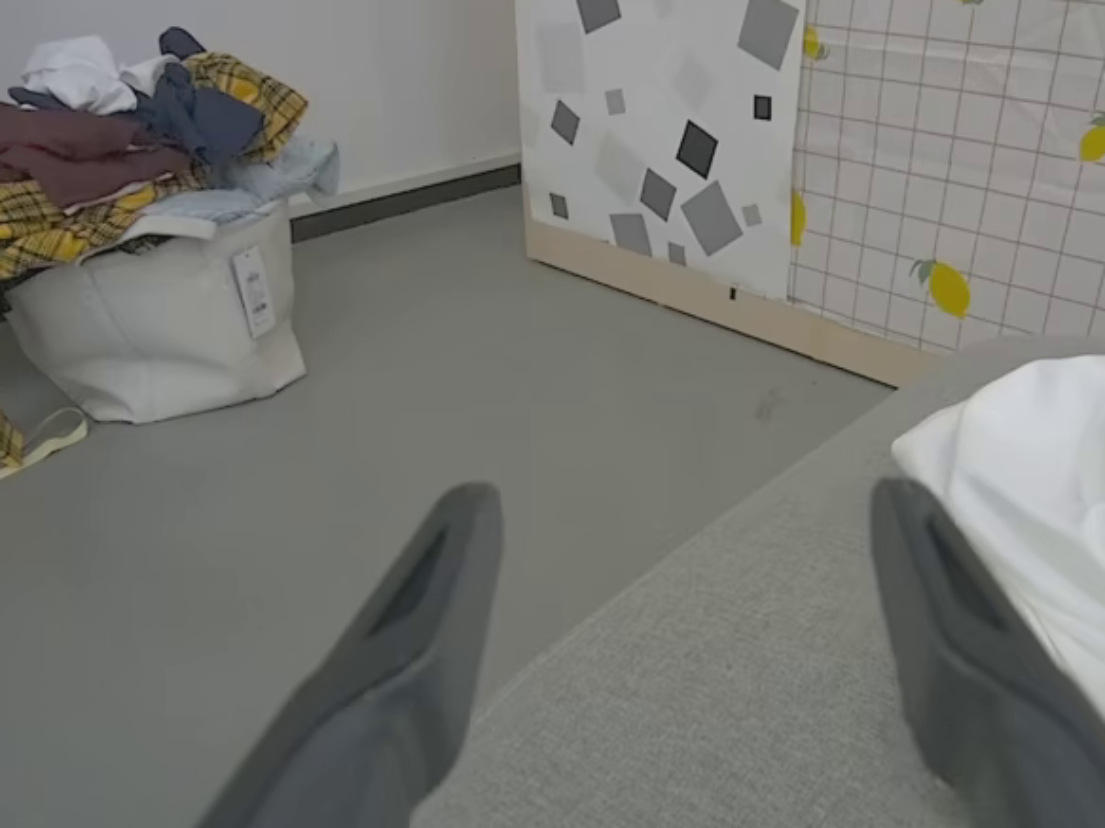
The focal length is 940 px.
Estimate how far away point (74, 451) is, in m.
1.224
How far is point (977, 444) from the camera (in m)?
0.342
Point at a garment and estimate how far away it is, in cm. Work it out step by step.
Location: (84, 154)
Opposite edges: (65, 209), (77, 113)
Size in pixels = sqrt((77 - 65)^2 + (209 - 113)^2) = 97 px
True size ≈ 10.6 cm
Distance from the camera = focal length * true size / size in pixels = 940 * 10.6 / 97 = 102.7 cm
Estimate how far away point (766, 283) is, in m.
1.373
